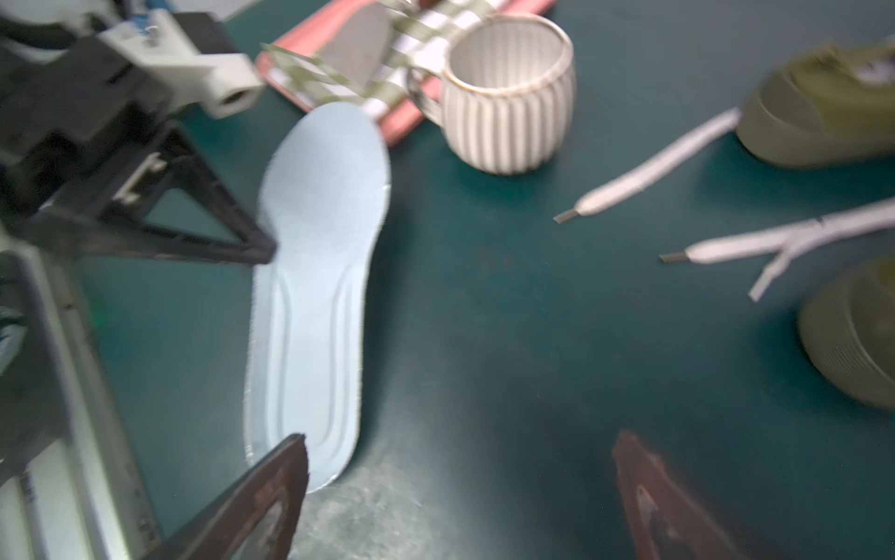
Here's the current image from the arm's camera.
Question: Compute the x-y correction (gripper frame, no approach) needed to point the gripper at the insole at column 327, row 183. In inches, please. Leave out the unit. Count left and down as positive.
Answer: [3.7, -1.6]

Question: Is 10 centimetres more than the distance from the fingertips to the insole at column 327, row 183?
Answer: nope

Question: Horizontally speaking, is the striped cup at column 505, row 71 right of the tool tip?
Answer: yep

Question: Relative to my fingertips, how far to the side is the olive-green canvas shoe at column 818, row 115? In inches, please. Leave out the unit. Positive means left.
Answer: -9.8

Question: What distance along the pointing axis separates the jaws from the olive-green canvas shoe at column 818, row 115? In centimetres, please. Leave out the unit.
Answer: 17.6

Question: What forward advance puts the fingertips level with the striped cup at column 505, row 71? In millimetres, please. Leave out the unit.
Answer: 232

